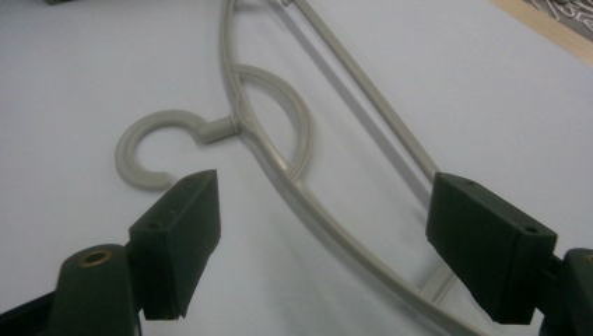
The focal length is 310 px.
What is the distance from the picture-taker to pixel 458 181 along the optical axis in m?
0.090

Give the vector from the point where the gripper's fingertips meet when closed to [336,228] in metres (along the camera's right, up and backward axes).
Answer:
(0.016, -0.031, -0.076)

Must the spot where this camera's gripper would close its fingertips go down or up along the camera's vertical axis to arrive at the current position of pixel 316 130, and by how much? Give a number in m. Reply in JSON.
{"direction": "up", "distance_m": 0.035}

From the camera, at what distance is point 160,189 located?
0.195 m

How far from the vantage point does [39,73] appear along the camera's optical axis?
0.239 meters

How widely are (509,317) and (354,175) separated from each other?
5.68 inches

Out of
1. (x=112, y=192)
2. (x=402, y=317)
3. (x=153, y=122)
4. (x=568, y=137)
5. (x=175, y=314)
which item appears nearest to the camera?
(x=175, y=314)

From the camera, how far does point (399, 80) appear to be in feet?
0.887

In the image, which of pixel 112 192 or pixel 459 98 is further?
pixel 459 98

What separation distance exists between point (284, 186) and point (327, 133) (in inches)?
2.23

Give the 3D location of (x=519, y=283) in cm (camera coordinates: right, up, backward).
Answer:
(5.2, -2.7, -6.9)

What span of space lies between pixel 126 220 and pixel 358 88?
0.658 ft

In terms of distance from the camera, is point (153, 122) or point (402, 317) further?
point (153, 122)

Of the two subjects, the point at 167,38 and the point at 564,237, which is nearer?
the point at 564,237

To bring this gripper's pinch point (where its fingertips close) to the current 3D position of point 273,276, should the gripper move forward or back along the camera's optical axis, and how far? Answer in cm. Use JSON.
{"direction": "forward", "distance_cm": 6.0}

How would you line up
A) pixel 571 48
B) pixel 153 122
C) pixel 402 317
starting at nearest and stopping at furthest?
pixel 402 317, pixel 153 122, pixel 571 48

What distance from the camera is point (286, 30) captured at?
0.295 metres

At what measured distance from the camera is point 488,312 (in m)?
0.075

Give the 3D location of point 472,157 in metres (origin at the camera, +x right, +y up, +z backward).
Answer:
(0.134, 0.008, -0.231)

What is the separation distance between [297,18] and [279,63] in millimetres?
72

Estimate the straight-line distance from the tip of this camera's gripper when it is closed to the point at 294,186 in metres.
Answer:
0.092

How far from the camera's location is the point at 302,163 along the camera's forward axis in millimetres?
215

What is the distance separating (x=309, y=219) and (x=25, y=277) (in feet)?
0.521

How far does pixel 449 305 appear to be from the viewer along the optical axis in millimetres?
172

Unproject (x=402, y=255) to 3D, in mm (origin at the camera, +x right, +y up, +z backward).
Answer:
(65, -54, -185)

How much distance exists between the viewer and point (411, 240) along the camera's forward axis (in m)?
0.191

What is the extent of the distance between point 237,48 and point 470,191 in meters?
0.245
